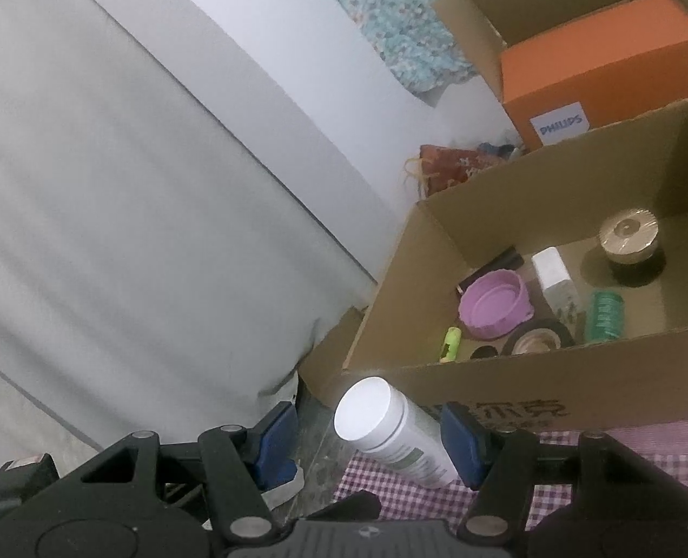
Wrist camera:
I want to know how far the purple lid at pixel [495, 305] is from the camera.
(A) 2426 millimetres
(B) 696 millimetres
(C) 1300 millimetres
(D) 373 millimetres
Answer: D
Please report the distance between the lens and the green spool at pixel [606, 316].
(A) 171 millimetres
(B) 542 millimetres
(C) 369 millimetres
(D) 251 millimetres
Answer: D
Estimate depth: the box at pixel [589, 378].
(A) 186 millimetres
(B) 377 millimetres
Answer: A
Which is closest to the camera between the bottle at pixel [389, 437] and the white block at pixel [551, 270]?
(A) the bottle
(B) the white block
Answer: A
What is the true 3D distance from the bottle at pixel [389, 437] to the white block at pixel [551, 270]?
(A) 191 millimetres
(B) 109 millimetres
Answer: A
